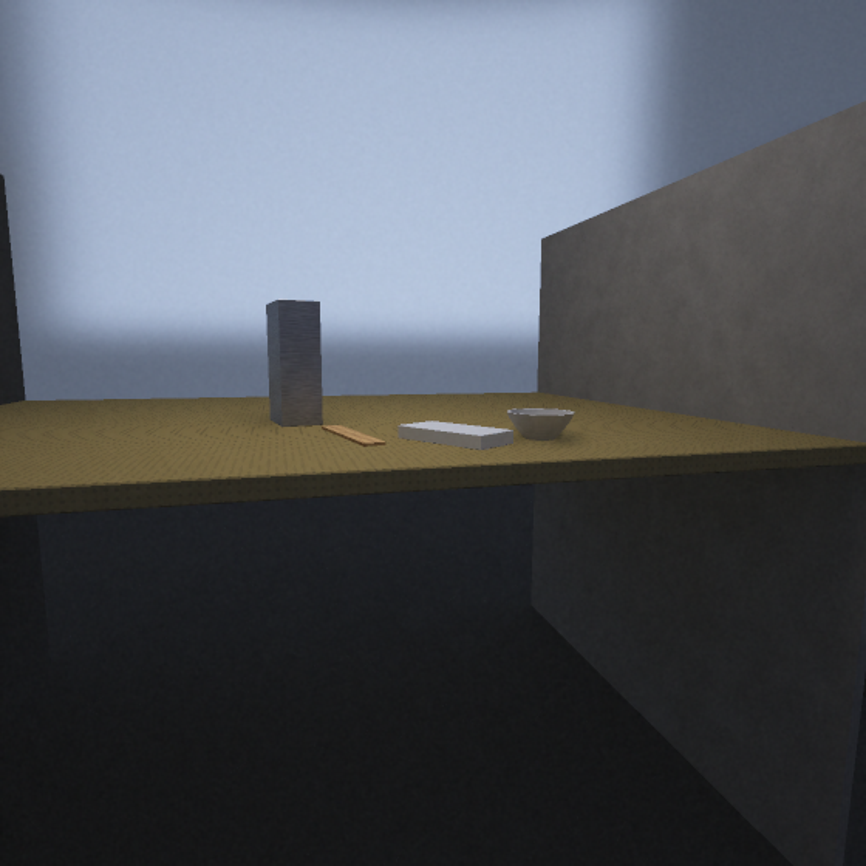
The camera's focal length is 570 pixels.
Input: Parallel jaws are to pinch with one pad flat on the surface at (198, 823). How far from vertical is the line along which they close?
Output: 0°
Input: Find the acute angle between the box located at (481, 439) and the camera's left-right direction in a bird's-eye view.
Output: 42°
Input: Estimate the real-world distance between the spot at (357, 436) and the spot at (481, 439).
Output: 21 cm
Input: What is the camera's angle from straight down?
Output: 82°
